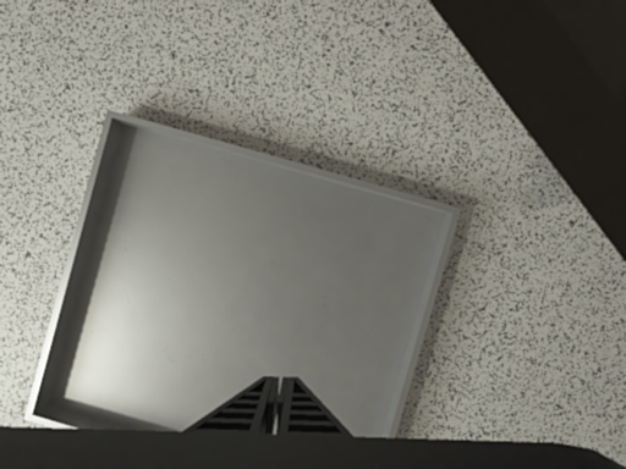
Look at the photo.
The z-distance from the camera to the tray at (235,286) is 0.339 metres.
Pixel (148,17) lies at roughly 0.339 metres from the camera.
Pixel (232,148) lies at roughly 0.318 metres from the camera.
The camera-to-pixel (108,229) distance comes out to 0.340 metres.
